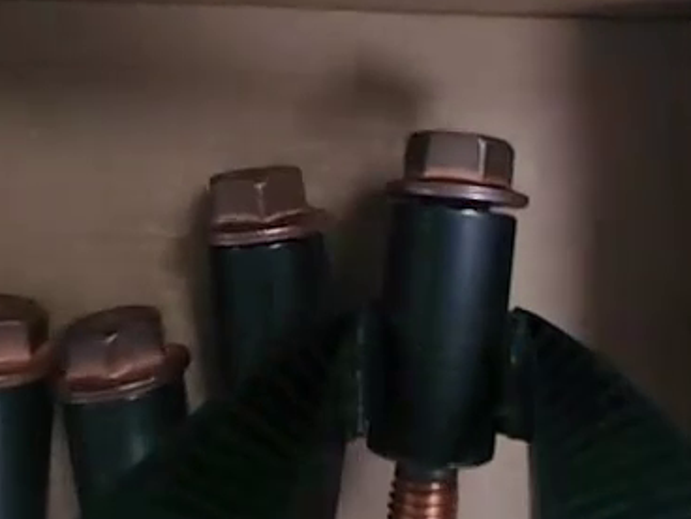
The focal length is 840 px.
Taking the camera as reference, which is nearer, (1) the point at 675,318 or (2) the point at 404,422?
(2) the point at 404,422

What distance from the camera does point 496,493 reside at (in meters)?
0.16

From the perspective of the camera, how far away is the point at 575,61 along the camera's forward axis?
14.4 cm

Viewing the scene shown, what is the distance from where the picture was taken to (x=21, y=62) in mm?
148

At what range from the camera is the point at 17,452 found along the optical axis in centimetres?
14.0

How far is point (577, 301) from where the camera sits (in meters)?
0.15

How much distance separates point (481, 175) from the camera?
0.12m

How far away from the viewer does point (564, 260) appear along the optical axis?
151mm

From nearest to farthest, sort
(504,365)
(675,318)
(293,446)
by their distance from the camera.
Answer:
(293,446) < (504,365) < (675,318)

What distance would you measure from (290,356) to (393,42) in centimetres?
5.9

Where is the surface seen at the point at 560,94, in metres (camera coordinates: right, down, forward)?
(0.038, -0.029, 0.145)

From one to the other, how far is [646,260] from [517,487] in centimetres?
5.0

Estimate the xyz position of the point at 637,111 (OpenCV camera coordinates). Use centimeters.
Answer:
(5.2, -2.6, 14.5)

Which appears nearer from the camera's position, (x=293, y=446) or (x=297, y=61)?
(x=293, y=446)

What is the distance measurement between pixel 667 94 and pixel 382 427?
0.08 m

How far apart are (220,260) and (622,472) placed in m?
0.07

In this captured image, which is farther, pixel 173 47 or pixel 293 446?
pixel 173 47

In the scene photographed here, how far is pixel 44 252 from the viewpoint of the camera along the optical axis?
0.503ft

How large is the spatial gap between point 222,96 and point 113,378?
4.9cm

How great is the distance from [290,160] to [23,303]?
48mm

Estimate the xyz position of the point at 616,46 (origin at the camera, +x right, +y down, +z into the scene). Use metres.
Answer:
(0.048, -0.038, 0.143)

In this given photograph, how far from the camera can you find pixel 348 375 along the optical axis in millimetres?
118

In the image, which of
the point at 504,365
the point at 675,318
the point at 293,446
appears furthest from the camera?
the point at 675,318
